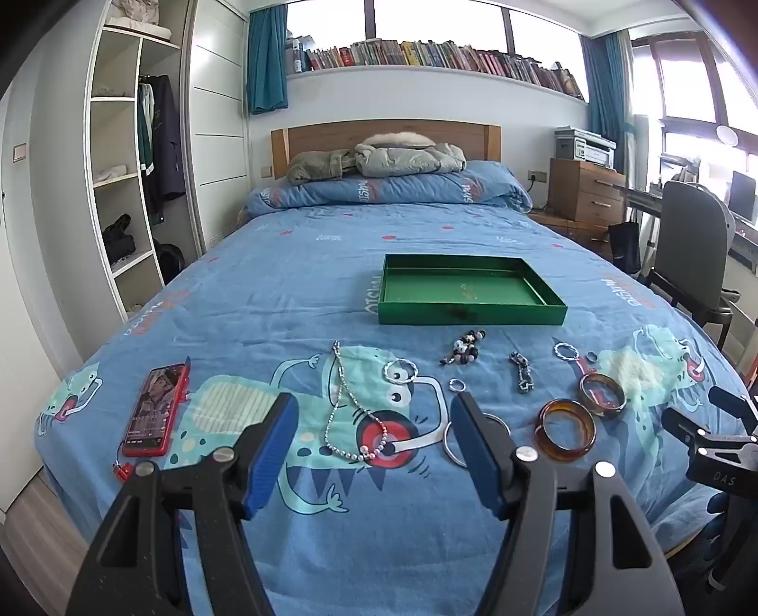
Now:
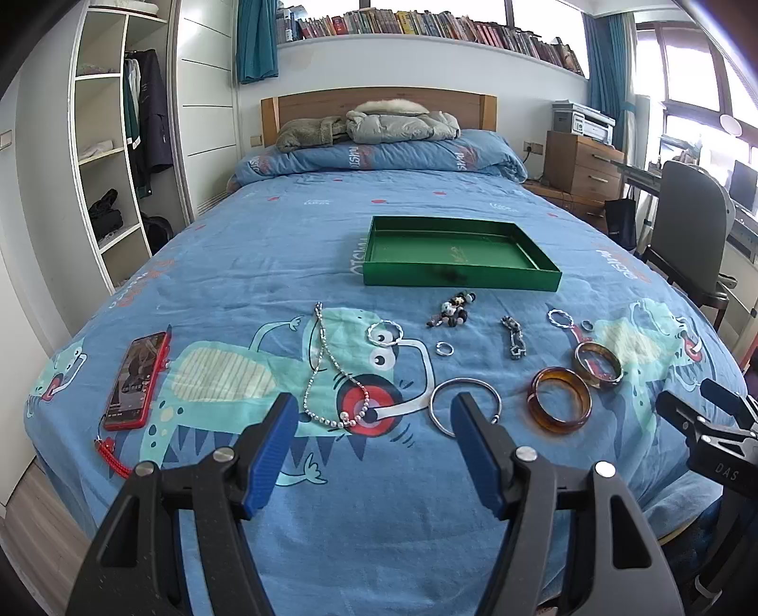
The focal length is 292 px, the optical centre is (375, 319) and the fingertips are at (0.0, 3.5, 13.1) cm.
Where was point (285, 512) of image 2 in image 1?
[309, 540]
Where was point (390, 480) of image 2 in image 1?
[407, 509]
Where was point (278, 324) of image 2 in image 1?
[297, 361]
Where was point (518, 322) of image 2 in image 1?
[525, 358]
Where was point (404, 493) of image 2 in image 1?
[421, 521]
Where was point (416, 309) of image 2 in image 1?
[429, 348]
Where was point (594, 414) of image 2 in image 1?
[598, 441]
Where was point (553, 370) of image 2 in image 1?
[559, 402]
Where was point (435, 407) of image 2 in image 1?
[449, 440]
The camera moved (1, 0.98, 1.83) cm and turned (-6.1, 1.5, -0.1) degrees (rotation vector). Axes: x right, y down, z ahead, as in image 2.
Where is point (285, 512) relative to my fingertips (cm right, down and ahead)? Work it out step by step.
Match in image 1: (309, 540)
Lens distortion: too large to triangulate
Estimated depth ≈ 18.2 cm
Right of the camera ≈ -6.9 cm
Down from the camera ≈ 15.0 cm
Offset = (right, down, depth) − fingertips = (-6.9, 15.0, 18.2) − (0.0, 3.5, 13.1) = (-6.9, 11.5, 5.1) cm
Between the fingers? no
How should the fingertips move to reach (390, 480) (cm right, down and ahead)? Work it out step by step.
Match in image 1: (407, 509)
Lens distortion: too large to triangulate
Estimated depth ≈ 20.3 cm
Right of the camera ≈ 1.2 cm
Down from the camera ≈ 12.6 cm
Offset = (right, down, depth) − fingertips = (1.2, 12.6, 20.3) − (0.0, 3.5, 13.1) = (1.2, 9.1, 7.2) cm
Between the fingers? no
